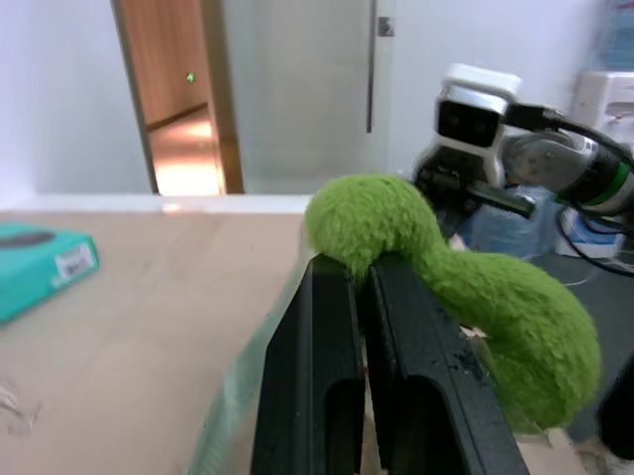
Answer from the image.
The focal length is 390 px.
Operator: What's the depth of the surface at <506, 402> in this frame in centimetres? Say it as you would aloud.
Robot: nine centimetres
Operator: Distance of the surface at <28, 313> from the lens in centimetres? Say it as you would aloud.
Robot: forty centimetres
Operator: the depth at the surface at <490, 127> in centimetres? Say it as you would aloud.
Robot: twenty-four centimetres
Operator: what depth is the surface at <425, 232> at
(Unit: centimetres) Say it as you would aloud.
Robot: nine centimetres
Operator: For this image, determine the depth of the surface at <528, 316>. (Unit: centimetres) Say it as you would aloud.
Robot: eight centimetres
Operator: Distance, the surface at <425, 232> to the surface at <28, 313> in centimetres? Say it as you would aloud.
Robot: forty-six centimetres
